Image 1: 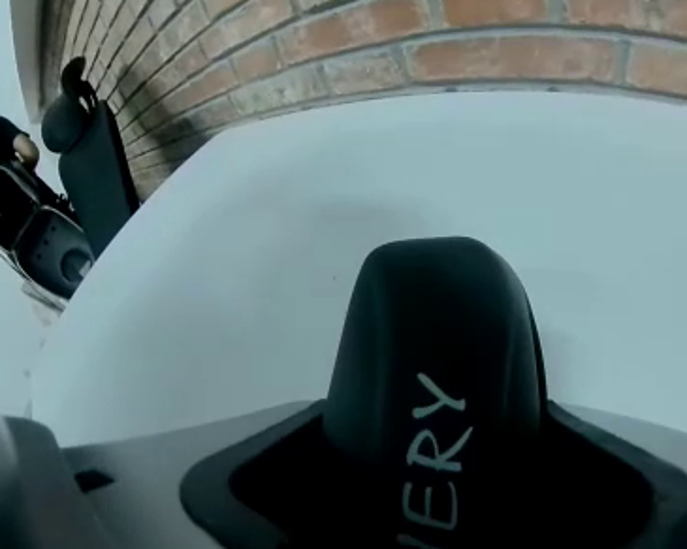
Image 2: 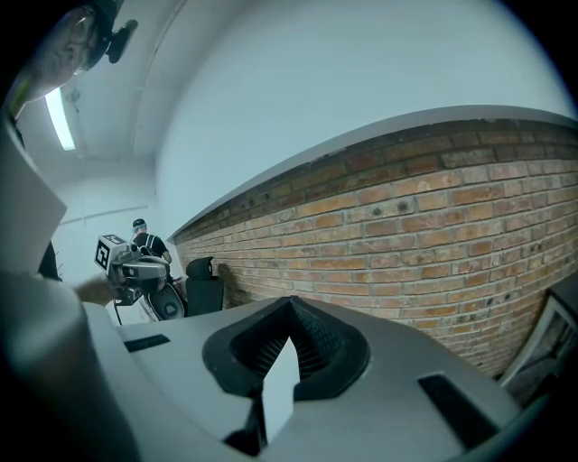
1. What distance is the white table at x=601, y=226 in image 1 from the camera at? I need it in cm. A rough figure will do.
Its depth is about 12 centimetres.
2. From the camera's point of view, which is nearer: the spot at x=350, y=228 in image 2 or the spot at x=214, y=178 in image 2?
The nearer one is the spot at x=350, y=228 in image 2.
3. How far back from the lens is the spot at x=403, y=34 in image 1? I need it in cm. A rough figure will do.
I'd estimate 26 centimetres.
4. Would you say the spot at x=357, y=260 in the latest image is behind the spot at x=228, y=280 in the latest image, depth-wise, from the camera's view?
No
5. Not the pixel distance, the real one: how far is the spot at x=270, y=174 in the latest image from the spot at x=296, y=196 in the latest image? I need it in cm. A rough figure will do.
Straight line: 14 centimetres.
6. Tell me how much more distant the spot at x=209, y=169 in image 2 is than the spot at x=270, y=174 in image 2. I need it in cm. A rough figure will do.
by 14 centimetres
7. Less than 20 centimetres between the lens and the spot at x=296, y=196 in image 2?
No
